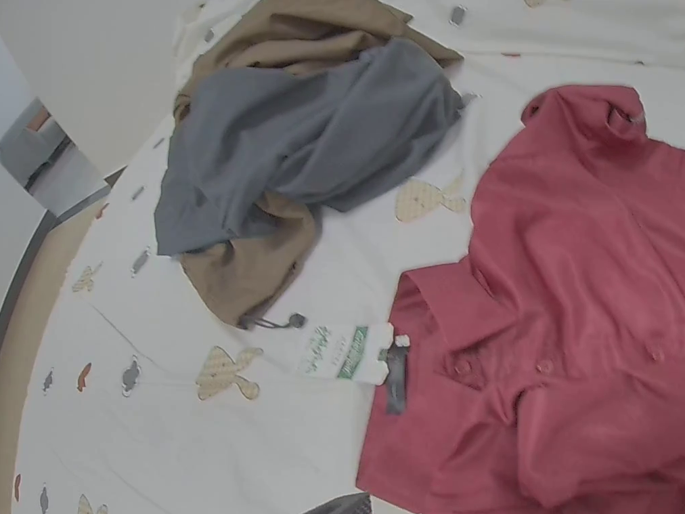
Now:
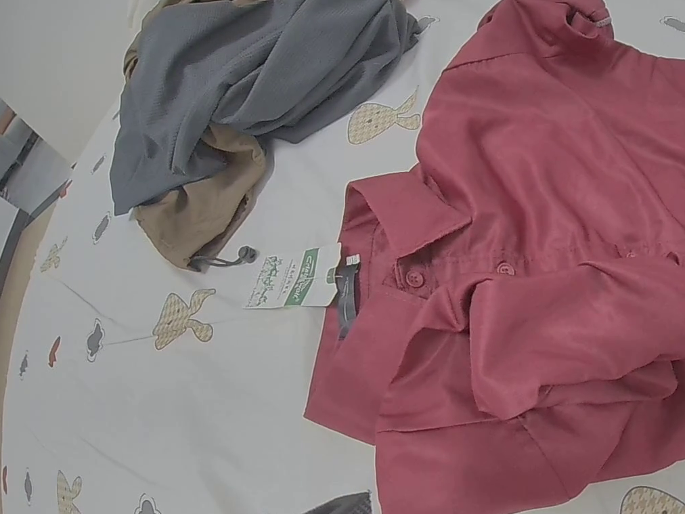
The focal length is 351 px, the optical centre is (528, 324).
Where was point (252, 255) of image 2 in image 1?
[301, 322]
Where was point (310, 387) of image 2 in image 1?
[360, 458]
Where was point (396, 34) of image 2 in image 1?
[443, 114]
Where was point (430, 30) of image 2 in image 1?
[473, 107]
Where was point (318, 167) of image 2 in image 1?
[367, 241]
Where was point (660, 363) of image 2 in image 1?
[680, 461]
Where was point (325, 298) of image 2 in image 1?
[376, 377]
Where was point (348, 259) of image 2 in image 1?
[398, 340]
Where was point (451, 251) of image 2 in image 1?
[497, 343]
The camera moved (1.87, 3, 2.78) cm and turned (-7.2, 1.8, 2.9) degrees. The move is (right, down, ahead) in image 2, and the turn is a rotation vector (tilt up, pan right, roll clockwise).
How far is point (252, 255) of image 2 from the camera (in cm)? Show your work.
In image 1: (301, 322)
Lens distortion: too large to triangulate
Depth by eye ~ 23.9 cm
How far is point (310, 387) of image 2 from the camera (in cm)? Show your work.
In image 1: (360, 458)
Lens distortion: too large to triangulate
Depth by eye ~ 20.3 cm
